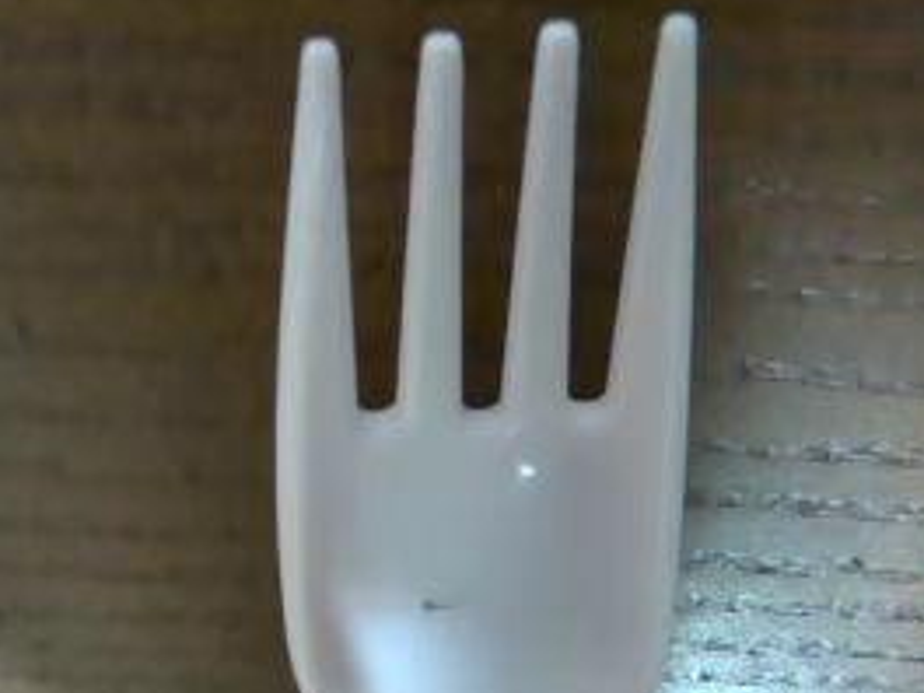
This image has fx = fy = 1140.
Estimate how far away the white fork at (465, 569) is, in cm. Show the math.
True span ≈ 2.6 cm
Opposite edges: (280, 561), (675, 580)
Span in the image = sqrt((675 - 280)^2 + (580 - 561)^2) = 395 px
Depth = focal length * true span / span in the image = 1140 * 2.6 / 395 = 7.5 cm
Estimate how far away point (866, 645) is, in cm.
8.2
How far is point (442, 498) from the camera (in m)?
0.070
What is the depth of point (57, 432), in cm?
7.3
